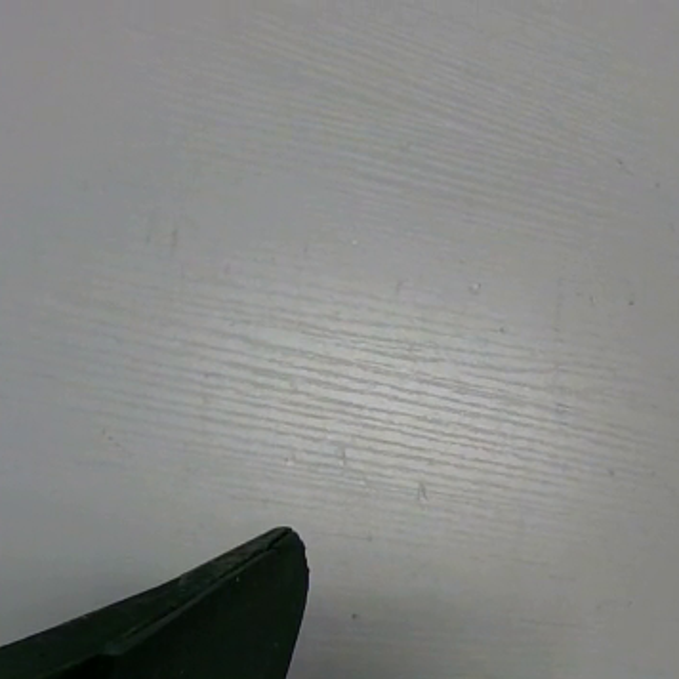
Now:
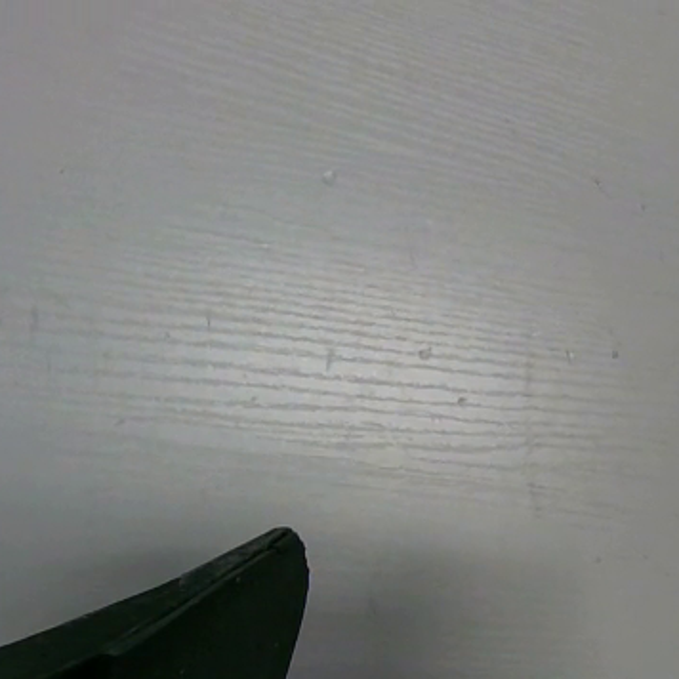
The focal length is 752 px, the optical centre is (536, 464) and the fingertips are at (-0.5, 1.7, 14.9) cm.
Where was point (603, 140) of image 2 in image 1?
[625, 129]
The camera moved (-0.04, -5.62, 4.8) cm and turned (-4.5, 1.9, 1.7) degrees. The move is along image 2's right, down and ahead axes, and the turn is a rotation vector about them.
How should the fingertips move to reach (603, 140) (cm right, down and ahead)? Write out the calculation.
In image 1: (625, 129)
Lens distortion: small
Corrected for the turn = (625, 129) rotated by (4.5, -1.9, -1.7) degrees = (592, 54)
Shift in y = 54 − 140 = -86 px
Pixels from centre = 54 − 464 = -410 px
Depth = (focal length × move down − pixels from centre × move ahead) / shift = (752 × (-5.62) − (-410) × 4.8) / (-86) = (-4226.24 − (-1968)) / (-86) = -2258.24 / (-86) = 26.3 cm
Right of the camera = (x − centre x) × depth / focal length = (603 − 536) × 26.3 / 752 = 2.3 cm
Down from the camera = (y − centre y) × depth / focal length = (140 − 464) × 26.3 / 752 = -11.3 cm
From the fingertips = (right, down, depth) − fingertips = (2.3, -11.3, 26.3) − (-0.5, 1.7, 14.9) = (2.8, -13.0, 11.4) cm
Is that point where the fingertips would close? no
